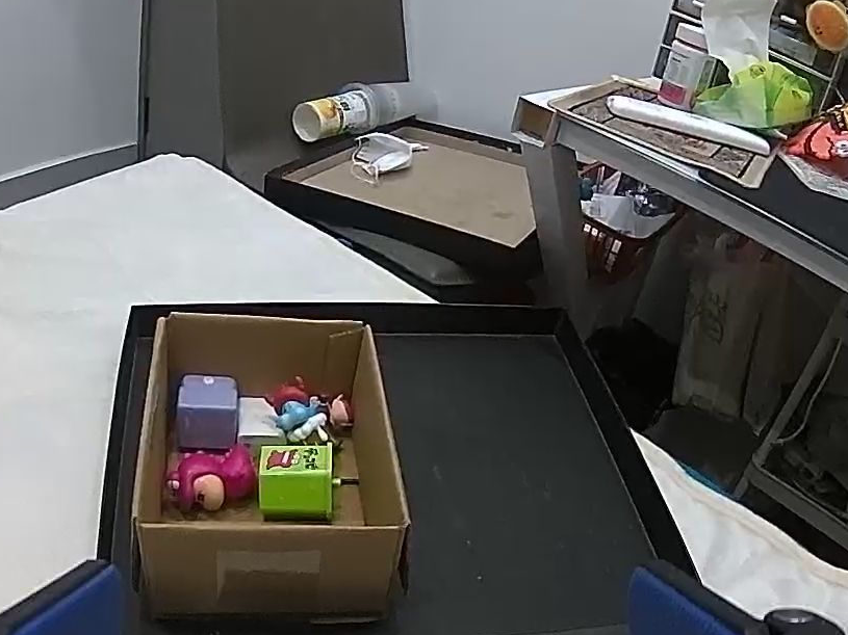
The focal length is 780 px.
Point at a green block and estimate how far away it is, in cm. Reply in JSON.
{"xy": [296, 480], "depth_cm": 51.1}
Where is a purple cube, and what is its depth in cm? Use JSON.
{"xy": [210, 411], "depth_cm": 54.5}
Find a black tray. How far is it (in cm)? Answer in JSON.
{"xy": [512, 480], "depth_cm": 61.5}
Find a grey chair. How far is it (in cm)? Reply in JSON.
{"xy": [314, 33], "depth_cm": 115.0}
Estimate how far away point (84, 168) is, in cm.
190.5
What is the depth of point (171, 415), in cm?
57.3
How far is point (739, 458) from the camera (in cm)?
108.4
